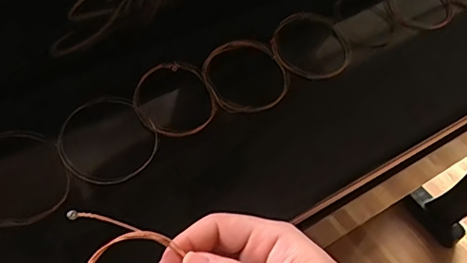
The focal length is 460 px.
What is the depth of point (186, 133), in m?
0.372
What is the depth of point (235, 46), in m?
0.395
